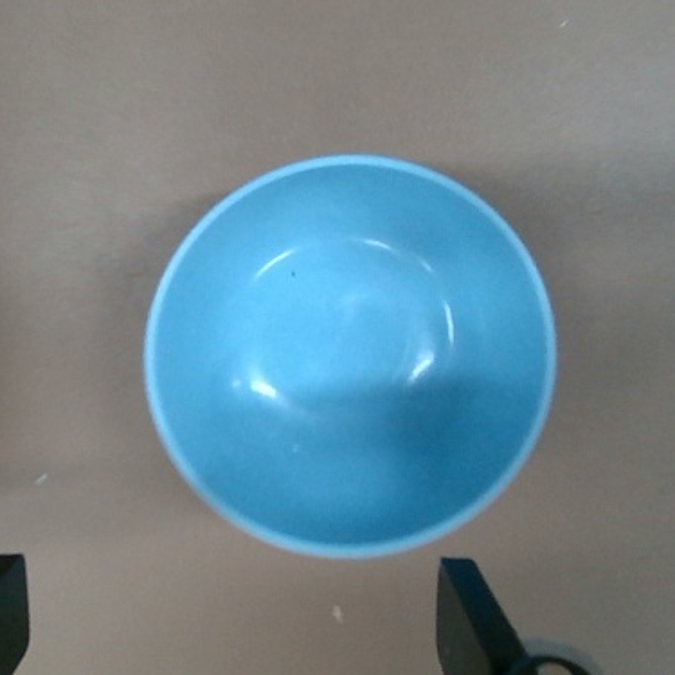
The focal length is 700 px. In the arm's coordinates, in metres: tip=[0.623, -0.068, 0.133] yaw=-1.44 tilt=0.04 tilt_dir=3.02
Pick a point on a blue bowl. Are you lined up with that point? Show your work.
Blue bowl: pixel (351, 326)
Spot straight below the gripper: (251, 467)
Gap right in the picture ≈ 0.039 m
Gap up in the picture ≈ 0.050 m
Picture right, in the arm's axes = (cos(yaw), sin(yaw)) = (cos(-1.44), sin(-1.44)) = (0.130, -0.991)
Picture up, in the arm's axes = (-sin(yaw), cos(yaw)) = (0.991, 0.130)
Move = gap right · picture right + gap up · picture up = 0.039 · (0.130, -0.991) + 0.050 · (0.991, 0.130) = (0.055, -0.032) m
Goal = tip + move = (0.623, -0.068) + (0.055, -0.032) = (0.678, -0.100) m
Length of the move = √(0.055² + (-0.032)²) = 0.064 m
Lined up (within 0.02 m)? 0.064 ≥ 0.02, so no
